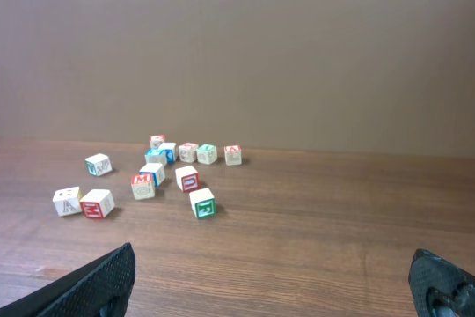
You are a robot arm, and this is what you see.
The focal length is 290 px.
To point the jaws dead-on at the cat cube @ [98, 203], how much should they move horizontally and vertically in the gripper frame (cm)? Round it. left 25, down 16
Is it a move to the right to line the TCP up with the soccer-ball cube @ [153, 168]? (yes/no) no
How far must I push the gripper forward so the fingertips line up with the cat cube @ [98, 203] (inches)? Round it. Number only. 11
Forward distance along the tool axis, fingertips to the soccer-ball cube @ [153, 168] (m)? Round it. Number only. 0.37
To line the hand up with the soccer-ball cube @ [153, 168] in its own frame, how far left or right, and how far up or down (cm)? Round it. left 21, down 15
